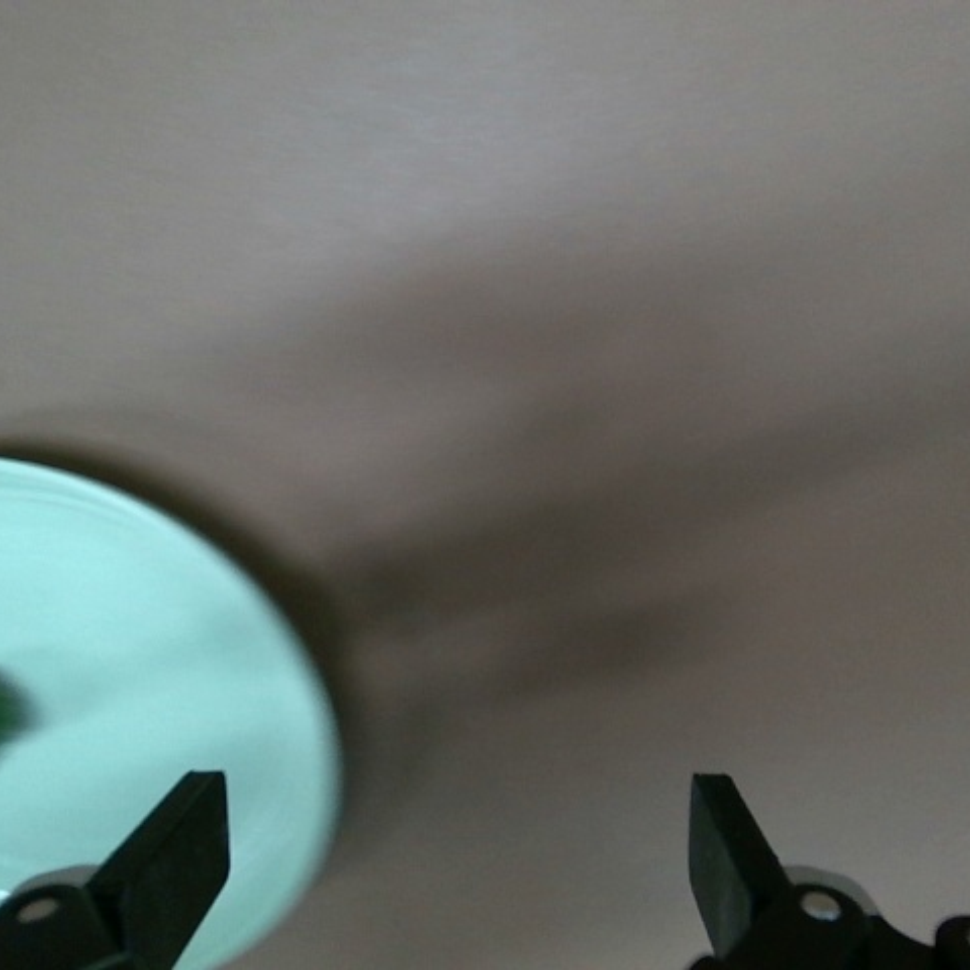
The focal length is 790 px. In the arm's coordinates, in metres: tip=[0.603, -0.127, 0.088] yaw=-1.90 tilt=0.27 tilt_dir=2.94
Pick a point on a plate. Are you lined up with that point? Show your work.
Plate: pixel (102, 627)
Spot straight below the gripper: (468, 586)
Offset right in the image: about -0.117 m
Offset up in the image: about -0.008 m
Image right, in the arm's axes = (cos(yaw), sin(yaw)) = (cos(-1.90), sin(-1.90)) = (-0.323, -0.946)
Image up, in the arm's axes = (-sin(yaw), cos(yaw)) = (0.946, -0.323)
Move = offset right * image right + offset up * image up = -0.117 * (-0.323, -0.946) + (-0.008) * (0.946, -0.323) = (0.030, 0.113) m
Goal = tip + move = (0.603, -0.127) + (0.030, 0.113) = (0.633, -0.014) m
Distance to move = sqrt(0.030^2 + 0.113^2) = 0.117 m
Lined up (within 0.02 m)? 0.117 >= 0.02, so no
